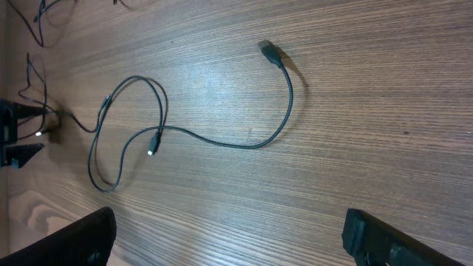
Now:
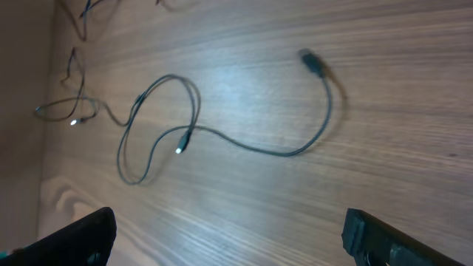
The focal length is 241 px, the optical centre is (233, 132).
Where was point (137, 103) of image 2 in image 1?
[103, 107]
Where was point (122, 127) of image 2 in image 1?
[90, 134]
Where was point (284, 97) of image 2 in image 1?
[248, 90]
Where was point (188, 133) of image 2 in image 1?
[158, 134]
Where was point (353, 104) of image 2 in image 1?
[314, 91]
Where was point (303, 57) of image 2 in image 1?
[263, 48]
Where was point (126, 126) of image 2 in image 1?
[94, 132]
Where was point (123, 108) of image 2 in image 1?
[90, 115]
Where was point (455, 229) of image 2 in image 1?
[413, 202]
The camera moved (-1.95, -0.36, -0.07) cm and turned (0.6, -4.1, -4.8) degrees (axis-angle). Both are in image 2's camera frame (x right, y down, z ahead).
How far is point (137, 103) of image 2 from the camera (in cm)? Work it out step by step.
Match in image 1: (103, 107)
Lens distortion: small
With the camera's turn undone = (103, 107) rotated by (-0.6, 4.1, 4.8) degrees = (127, 101)
Shift in x = 127 - 137 = -10 px
Pixels from centre = 127 - 233 = -106 px
Depth = (focal length × move right - pixels from centre × move ahead) / shift = (241 × (-1.95) - (-106) × (-0.07)) / (-10) = (-469.95 - 7.42) / (-10) = -477.37 / (-10) = 47.7 cm
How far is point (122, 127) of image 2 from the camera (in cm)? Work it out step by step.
Match in image 1: (90, 134)
Lens distortion: small
With the camera's turn undone = (90, 134) rotated by (-0.6, 4.1, 4.8) degrees = (113, 126)
Shift in x = 113 - 122 = -9 px, too small to triangulate
Depth by eye ≈ 49.4 cm
